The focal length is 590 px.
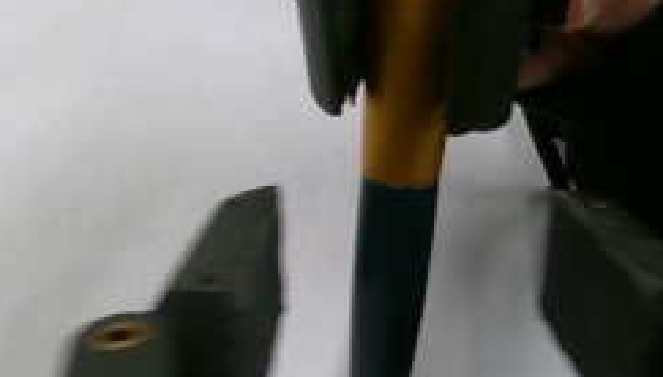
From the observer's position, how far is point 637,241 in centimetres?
8.7

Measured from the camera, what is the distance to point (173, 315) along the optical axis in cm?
7.6

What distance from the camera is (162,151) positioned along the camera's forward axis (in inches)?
11.94

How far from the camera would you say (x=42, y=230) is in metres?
0.250

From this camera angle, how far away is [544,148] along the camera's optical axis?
384 millimetres

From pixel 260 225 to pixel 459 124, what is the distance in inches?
1.38

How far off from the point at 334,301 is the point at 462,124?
0.180 metres

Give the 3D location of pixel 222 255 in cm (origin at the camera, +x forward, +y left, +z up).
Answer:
(8.5, 1.6, -1.0)

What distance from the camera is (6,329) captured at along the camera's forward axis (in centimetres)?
21.4

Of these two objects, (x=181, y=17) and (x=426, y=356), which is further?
(x=181, y=17)

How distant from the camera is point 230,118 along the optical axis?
1.104 ft

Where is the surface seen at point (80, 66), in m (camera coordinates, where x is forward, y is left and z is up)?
(0.340, 0.139, 0.067)

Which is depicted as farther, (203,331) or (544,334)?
(544,334)

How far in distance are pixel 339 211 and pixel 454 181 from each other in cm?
8.0

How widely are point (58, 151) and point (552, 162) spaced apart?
284 mm

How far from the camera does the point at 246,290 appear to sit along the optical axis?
78 millimetres

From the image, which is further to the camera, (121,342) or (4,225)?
(4,225)

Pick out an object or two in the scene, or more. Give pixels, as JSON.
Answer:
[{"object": "dark handle", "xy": [383, 353]}]
